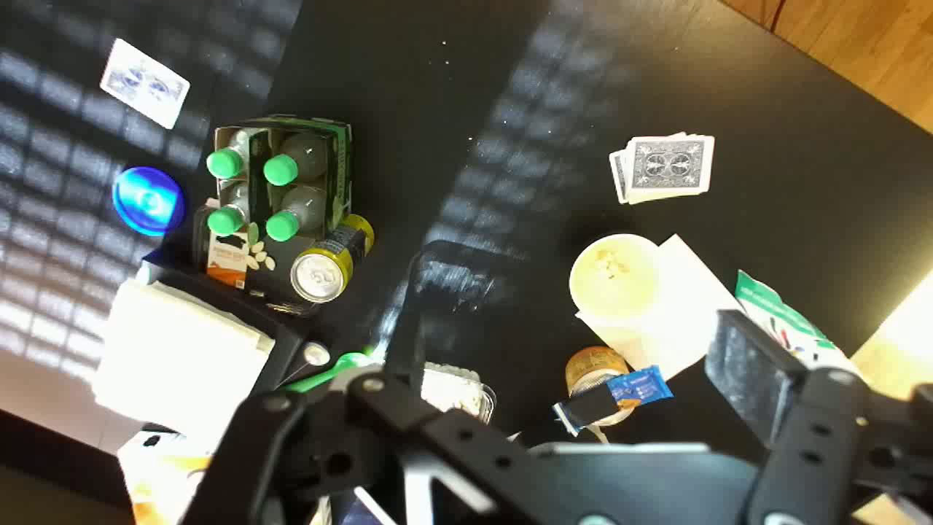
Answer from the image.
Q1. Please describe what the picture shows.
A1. The picture shows a dark table viewed from above, with playing cards, a pack of green-capped bottles, a yellow can, a blue disc, a pale bowl and various food items, while black gripper parts occupy the lower edge.

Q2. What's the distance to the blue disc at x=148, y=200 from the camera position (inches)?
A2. Roughly 27 in

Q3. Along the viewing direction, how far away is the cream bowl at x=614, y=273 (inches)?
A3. Roughly 26 in

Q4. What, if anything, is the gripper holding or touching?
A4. Nothing that can be clearly seen

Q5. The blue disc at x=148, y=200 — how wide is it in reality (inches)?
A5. Roughly 4 in

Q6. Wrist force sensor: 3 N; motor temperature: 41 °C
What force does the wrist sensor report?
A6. 3 N

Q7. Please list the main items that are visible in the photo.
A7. Playing cards, green-capped bottles, a can, a blue disc, a pale bowl, napkins, a jar, snack packages

